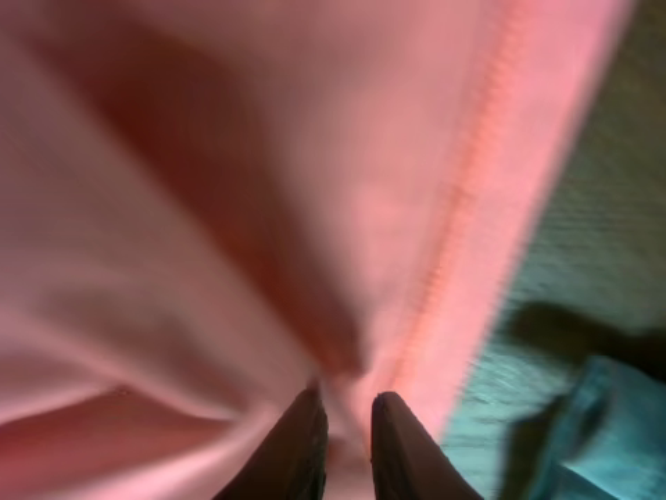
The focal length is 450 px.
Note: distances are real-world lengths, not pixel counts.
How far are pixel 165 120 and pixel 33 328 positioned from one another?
0.05m

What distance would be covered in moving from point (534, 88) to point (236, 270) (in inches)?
2.76

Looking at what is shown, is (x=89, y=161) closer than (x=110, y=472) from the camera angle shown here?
Yes

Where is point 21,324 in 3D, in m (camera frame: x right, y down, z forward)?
(-0.066, 0.016, 0.096)

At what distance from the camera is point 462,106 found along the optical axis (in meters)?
0.09

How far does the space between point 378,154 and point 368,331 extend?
0.133 ft

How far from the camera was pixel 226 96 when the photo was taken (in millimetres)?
83

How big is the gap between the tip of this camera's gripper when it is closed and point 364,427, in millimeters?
23

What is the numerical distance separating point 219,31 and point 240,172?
0.03 metres

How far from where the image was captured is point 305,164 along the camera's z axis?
0.09m

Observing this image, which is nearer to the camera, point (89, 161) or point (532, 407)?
point (89, 161)

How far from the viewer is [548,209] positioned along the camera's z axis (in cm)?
9.5

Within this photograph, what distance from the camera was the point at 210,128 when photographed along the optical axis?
85mm

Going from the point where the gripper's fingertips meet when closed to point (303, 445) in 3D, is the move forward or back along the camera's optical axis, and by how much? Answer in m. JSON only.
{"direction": "back", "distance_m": 0.027}

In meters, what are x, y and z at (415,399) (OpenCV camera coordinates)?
(0.021, 0.037, 0.112)

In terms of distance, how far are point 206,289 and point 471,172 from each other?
61mm

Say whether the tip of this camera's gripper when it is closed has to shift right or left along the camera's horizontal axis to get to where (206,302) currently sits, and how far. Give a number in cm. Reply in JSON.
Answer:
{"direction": "left", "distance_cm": 3.0}

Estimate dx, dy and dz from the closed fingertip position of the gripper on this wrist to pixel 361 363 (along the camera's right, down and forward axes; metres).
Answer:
(0.004, -0.008, 0.012)

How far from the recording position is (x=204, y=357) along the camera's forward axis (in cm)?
10.4

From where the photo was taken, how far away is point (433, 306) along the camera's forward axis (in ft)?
0.34

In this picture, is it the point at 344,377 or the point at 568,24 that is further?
the point at 344,377

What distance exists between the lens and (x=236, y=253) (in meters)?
0.10

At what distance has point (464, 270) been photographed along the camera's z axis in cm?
9.9

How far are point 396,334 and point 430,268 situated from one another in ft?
0.06

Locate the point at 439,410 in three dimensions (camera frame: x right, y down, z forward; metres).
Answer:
(0.027, 0.041, 0.114)
